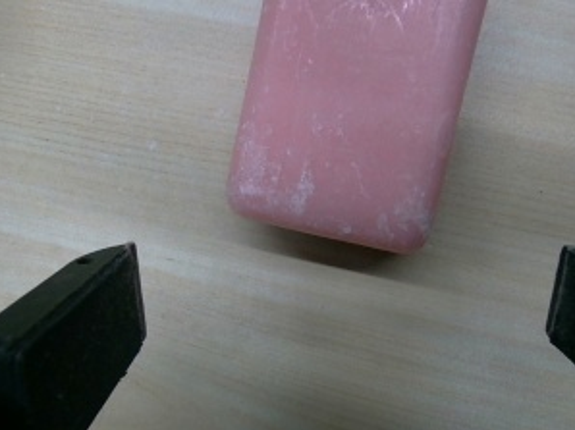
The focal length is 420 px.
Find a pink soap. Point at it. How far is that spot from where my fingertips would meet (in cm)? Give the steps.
Where the fingertips would meet: pixel (341, 255), depth ≈ 11.2 cm
Pink soap: pixel (354, 116), depth ≈ 9.6 cm
Forward = object depth − fingertip depth = 9.6 − 11.2 = -1.6 cm
Right of the fingertips ≈ 0.2 cm
Down from the fingertips ≈ -3.3 cm
Straight-line distance = √(forward² + right² + down²) = √((-1.6)² + 0.2² + (-3.3)²) = 3.7 cm
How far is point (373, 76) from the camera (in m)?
0.095
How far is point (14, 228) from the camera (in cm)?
14.4
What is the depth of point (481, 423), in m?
0.130
